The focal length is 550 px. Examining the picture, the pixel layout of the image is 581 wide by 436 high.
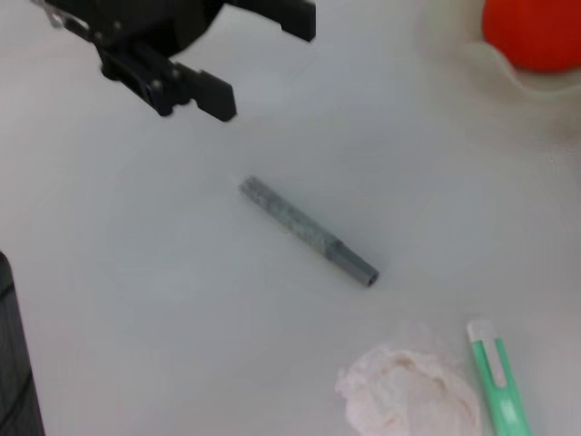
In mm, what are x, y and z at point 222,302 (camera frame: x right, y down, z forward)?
(-45, 51, 336)

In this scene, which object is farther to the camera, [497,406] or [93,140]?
[93,140]

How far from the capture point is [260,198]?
36.4cm

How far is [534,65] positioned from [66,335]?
35.0cm

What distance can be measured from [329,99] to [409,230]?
12.8cm

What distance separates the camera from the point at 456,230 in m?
0.335

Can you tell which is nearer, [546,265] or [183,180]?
[546,265]

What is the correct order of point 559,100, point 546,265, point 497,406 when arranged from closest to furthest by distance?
1. point 497,406
2. point 546,265
3. point 559,100

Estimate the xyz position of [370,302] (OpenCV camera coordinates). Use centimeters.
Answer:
(4.3, 4.8, 32.0)

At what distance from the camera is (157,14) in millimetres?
235

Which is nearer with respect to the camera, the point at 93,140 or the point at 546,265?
the point at 546,265

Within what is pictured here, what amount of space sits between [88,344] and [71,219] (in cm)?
10.0

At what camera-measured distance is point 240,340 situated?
32.1cm

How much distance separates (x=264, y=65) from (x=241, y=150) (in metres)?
0.086

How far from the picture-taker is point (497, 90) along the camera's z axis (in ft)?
1.269

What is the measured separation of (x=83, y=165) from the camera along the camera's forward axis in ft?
1.374

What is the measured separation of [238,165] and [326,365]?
0.159 metres

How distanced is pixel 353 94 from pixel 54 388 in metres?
0.279

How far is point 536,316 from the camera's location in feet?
0.981

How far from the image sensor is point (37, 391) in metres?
0.327

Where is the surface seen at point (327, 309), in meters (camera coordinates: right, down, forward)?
(0.018, 0.053, 0.322)

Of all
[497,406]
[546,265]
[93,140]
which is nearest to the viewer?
[497,406]

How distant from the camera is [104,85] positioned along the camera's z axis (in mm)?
463
